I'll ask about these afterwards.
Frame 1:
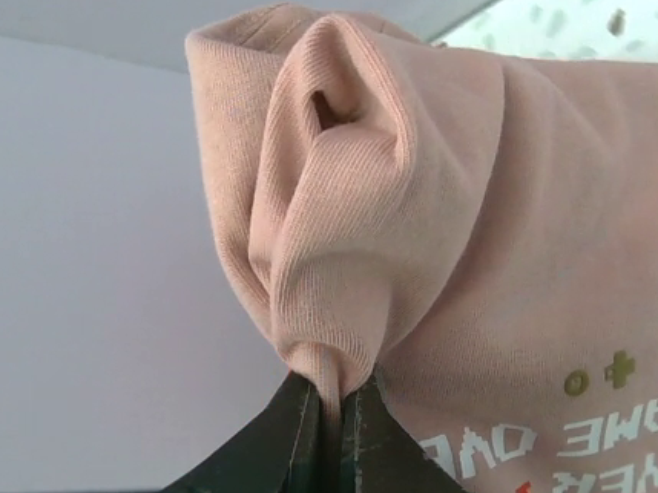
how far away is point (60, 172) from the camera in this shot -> 41 cm
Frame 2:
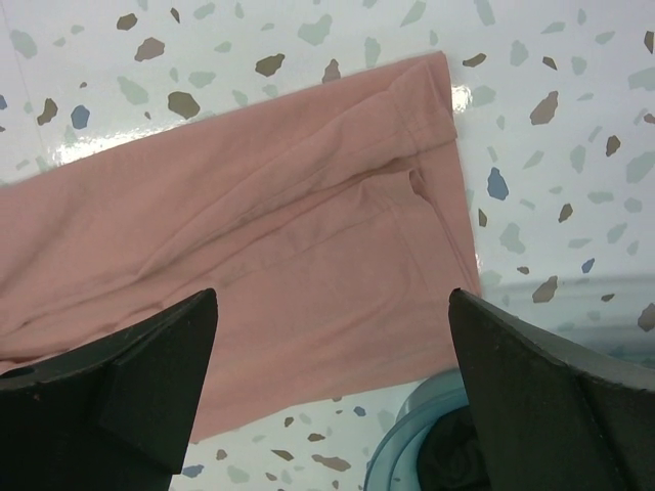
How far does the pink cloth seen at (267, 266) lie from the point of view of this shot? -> 28 cm
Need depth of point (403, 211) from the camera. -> 27 cm
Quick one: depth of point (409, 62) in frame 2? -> 25 cm
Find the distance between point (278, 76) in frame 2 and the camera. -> 25 cm
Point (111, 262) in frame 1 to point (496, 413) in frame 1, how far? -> 34 cm
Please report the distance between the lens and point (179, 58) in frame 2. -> 25 cm
